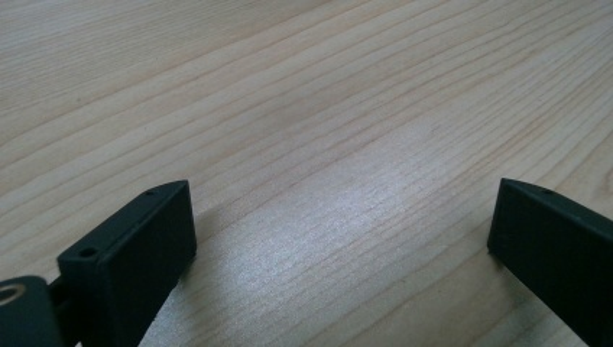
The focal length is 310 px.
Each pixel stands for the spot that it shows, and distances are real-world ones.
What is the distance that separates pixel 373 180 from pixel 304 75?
0.178 ft

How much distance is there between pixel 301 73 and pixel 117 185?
0.083m

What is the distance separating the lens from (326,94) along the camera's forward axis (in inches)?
5.01

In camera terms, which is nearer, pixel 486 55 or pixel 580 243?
pixel 580 243

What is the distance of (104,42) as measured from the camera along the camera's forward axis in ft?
0.464

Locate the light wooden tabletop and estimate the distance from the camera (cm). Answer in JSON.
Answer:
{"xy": [304, 109], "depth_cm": 12.4}

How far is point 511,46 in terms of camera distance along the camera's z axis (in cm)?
14.0

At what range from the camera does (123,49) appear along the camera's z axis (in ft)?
0.456

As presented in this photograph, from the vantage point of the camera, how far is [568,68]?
0.440 ft

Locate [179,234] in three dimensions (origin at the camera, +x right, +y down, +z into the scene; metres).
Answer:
(-0.031, 0.015, 0.076)

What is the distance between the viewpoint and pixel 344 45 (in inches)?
5.53

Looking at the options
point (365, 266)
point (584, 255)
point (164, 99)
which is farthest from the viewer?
point (164, 99)

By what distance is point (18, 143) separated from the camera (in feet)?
0.386

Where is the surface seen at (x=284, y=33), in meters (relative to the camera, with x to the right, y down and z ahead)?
(-0.010, -0.064, 0.144)

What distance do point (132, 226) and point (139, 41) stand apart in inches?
4.50

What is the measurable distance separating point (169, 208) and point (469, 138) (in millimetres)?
106

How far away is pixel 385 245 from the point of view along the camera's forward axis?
100 millimetres

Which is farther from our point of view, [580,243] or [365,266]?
[365,266]
